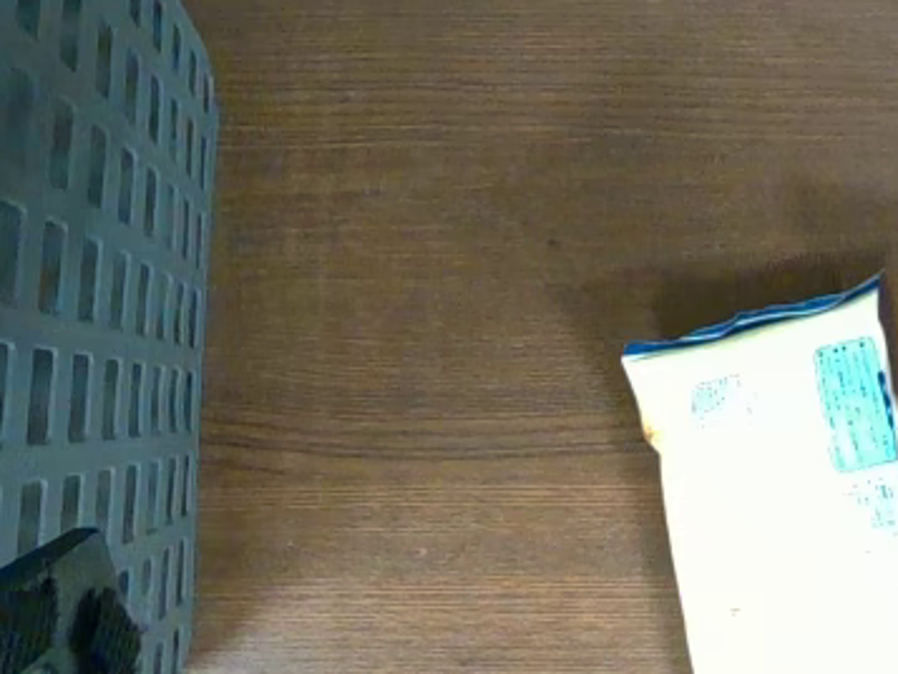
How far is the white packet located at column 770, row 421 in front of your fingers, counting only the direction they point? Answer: 243 millimetres ahead.
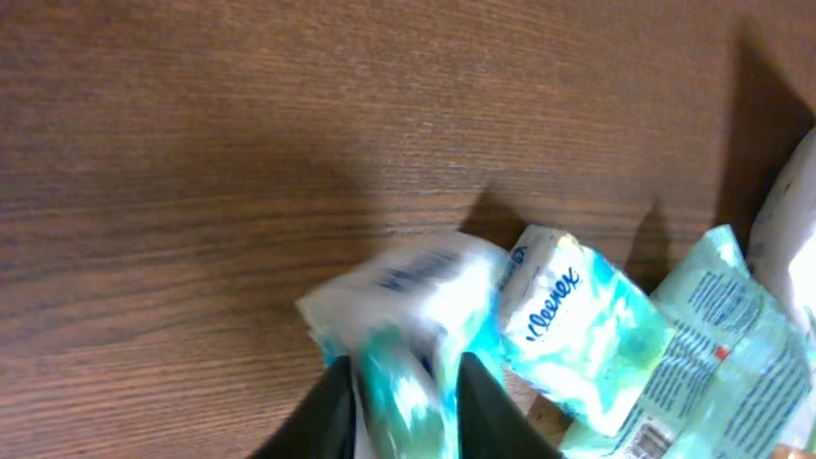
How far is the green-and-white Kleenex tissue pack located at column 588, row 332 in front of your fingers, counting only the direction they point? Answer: 49 millimetres ahead.
